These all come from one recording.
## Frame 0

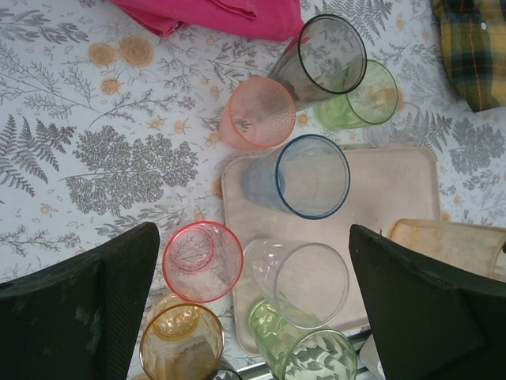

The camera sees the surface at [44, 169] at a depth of 14 inches.
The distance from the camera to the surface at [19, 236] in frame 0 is 13 inches.
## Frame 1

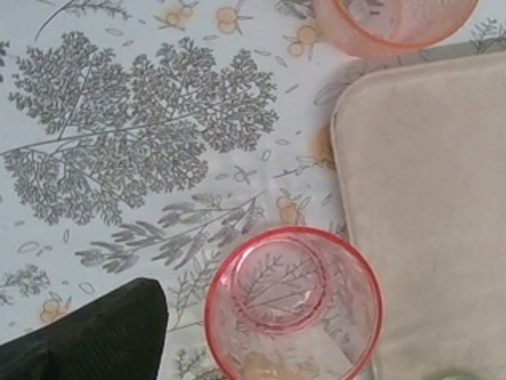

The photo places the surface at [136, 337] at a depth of 5 inches.
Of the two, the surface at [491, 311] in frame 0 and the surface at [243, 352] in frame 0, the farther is the surface at [243, 352] in frame 0.
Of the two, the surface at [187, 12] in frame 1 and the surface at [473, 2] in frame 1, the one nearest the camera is the surface at [473, 2] in frame 1.
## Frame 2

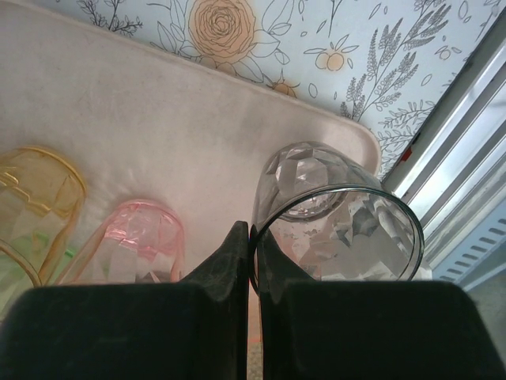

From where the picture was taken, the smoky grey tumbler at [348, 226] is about 7 inches away.
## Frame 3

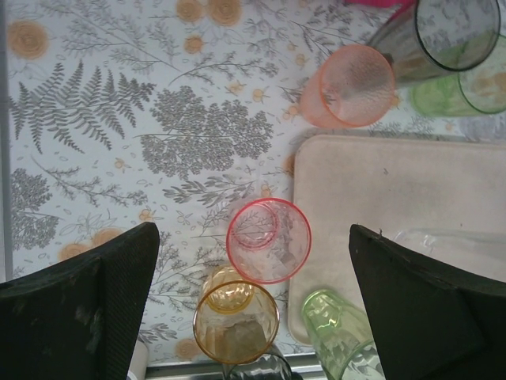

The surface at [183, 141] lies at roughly 14 inches from the camera.
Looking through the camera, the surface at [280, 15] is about 15 inches away.
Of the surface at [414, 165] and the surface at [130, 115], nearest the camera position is the surface at [130, 115].
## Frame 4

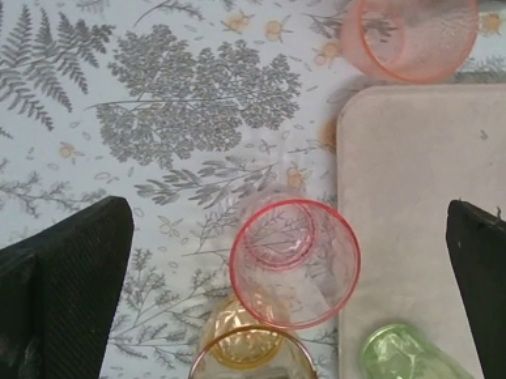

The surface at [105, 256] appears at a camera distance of 5 inches.
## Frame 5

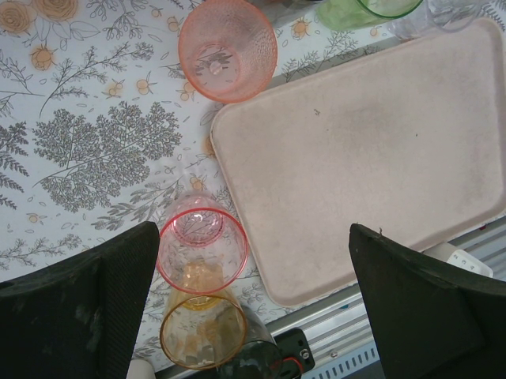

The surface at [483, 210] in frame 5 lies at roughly 18 inches from the camera.
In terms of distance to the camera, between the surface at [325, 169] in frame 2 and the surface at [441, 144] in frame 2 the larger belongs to the surface at [441, 144] in frame 2.
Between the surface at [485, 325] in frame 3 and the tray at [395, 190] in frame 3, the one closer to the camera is the surface at [485, 325] in frame 3.
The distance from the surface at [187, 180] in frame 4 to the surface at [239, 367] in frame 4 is 6 inches.
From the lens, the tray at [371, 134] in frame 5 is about 15 inches away.
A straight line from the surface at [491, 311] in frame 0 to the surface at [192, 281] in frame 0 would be 14 inches long.
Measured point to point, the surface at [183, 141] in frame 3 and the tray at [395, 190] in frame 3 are 11 inches apart.
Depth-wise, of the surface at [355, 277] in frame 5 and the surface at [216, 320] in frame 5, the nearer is the surface at [216, 320] in frame 5.
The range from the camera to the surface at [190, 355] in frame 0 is 14 inches.
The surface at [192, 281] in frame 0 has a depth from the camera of 15 inches.
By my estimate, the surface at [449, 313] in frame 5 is 3 inches from the camera.
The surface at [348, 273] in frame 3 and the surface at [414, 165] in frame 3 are 7 inches apart.
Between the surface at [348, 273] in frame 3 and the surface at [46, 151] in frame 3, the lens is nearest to the surface at [46, 151] in frame 3.
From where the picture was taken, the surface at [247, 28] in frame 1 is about 15 inches away.
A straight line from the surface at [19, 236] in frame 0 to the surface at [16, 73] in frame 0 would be 7 inches long.
